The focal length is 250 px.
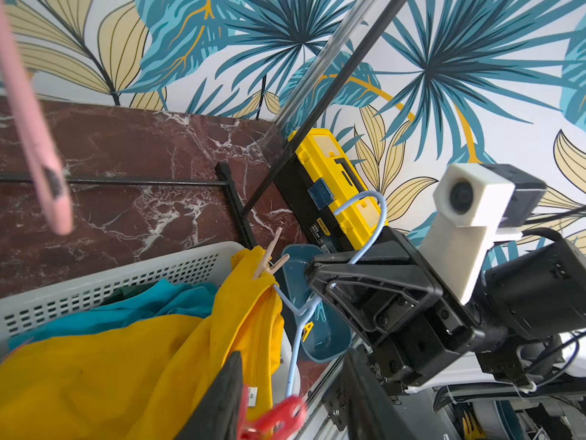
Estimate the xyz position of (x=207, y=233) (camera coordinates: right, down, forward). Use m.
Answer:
(-0.188, 0.027, 0.540)

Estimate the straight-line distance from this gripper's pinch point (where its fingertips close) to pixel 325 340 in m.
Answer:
0.556

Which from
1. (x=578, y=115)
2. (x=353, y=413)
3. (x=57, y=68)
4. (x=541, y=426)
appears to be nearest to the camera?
(x=353, y=413)

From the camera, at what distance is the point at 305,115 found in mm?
900

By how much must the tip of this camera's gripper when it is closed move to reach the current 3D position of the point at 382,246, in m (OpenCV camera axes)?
(0.070, -0.031, 0.098)

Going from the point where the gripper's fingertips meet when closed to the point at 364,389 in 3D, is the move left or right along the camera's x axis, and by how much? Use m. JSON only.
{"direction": "right", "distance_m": 0.021}

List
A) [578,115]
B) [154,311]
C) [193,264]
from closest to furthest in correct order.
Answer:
[154,311] → [193,264] → [578,115]

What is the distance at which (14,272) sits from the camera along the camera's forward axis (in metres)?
0.331

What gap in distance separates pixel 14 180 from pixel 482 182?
1.885 feet

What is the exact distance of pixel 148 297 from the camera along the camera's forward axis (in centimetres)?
33.7

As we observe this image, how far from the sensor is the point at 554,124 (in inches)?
20.12

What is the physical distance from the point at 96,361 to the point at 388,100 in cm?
80.7

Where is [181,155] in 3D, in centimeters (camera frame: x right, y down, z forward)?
(-26.9, -14.5, 59.3)

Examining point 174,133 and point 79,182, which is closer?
point 79,182

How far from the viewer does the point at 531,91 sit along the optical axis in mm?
523

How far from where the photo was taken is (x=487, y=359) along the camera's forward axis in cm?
24.2

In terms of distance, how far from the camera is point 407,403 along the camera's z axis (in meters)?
0.673

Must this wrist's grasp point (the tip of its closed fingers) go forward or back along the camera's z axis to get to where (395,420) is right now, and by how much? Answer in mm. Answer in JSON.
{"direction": "back", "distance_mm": 33}

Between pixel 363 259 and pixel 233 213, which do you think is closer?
pixel 363 259

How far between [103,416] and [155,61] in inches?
23.45

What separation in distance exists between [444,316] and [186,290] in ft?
1.074

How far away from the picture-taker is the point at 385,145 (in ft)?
2.427

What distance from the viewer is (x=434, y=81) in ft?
2.067

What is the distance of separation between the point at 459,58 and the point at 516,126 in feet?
0.654

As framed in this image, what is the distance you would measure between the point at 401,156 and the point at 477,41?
0.280 metres

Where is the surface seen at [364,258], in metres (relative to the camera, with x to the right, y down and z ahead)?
(0.052, 0.026, 0.178)

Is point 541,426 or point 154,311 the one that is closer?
point 154,311
